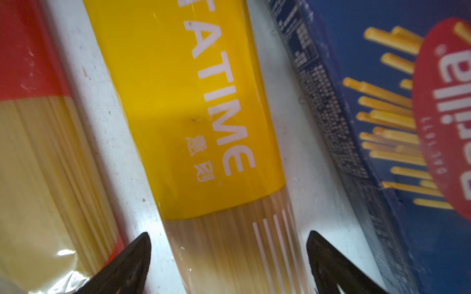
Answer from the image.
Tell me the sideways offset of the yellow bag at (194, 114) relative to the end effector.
0.5 in left

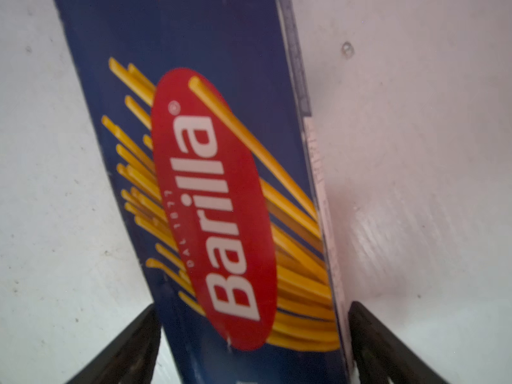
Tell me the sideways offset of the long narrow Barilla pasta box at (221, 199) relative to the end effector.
0.3 in left

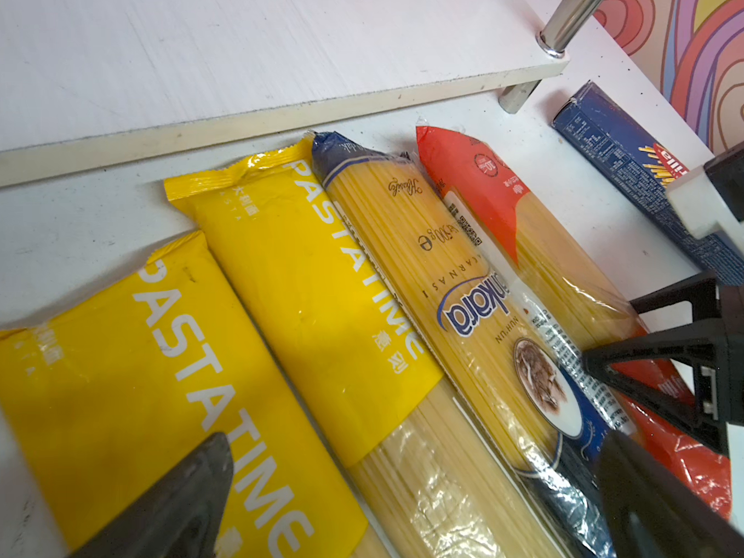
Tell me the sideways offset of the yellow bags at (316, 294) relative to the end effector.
1.8 in left

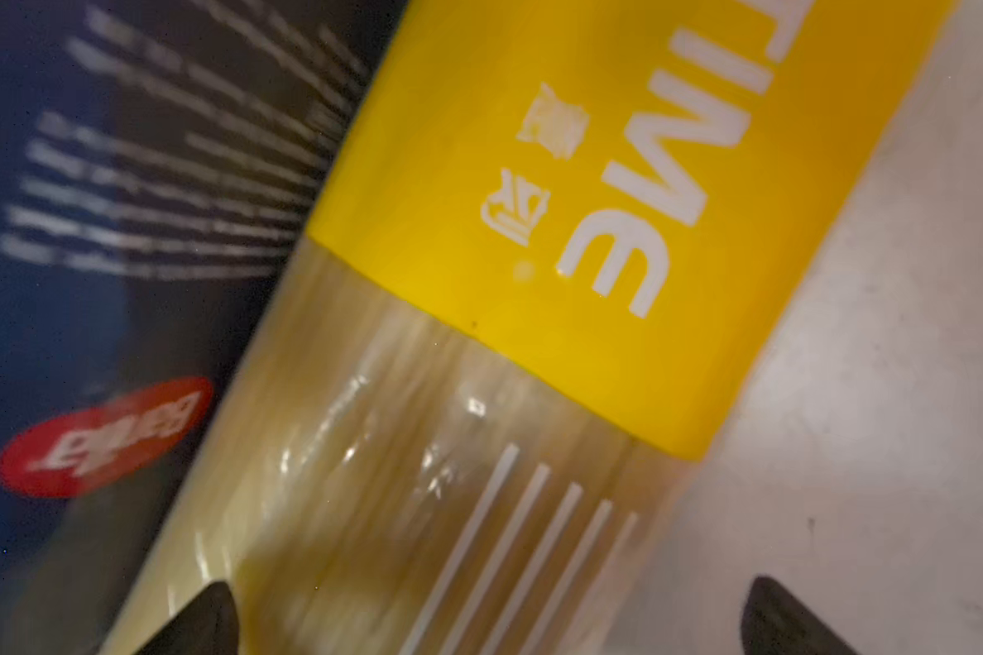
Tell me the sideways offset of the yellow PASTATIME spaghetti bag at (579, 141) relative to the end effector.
0.6 in right

